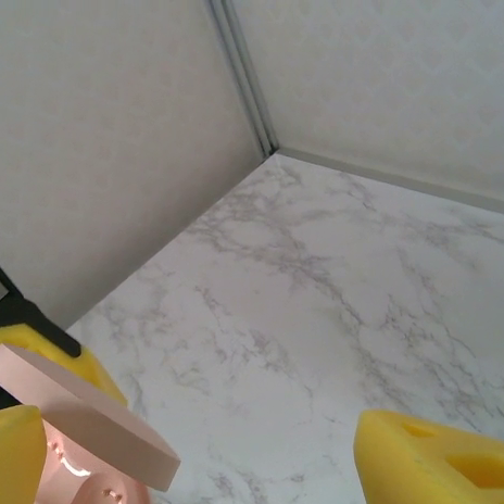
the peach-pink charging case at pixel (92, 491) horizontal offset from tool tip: left by 2.9 cm
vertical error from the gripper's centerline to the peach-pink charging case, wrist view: down by 3.0 cm
